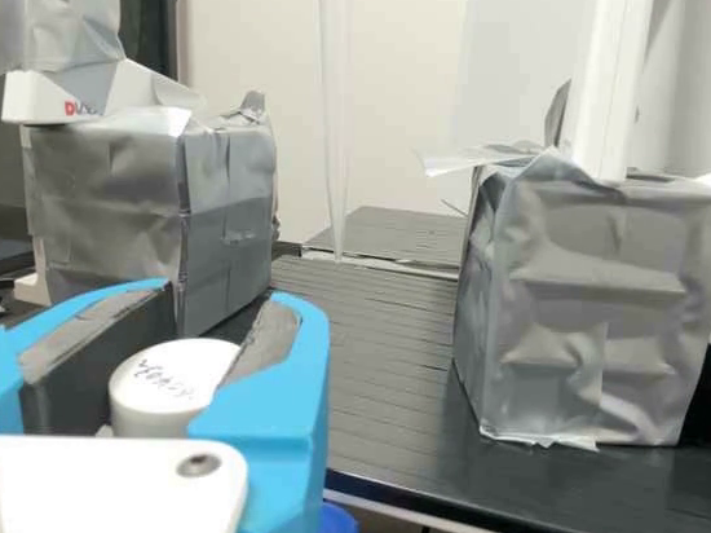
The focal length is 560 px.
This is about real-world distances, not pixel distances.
The Euclidean distance from the spot at pixel (562, 153) to the spot at pixel (415, 31) measures 0.914 m.
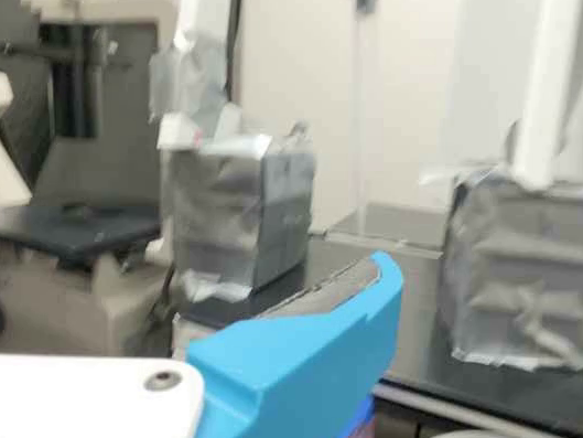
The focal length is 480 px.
The Euclidean distance from the spot at pixel (332, 23) to the spot at pixel (501, 93) measures 0.886 m.
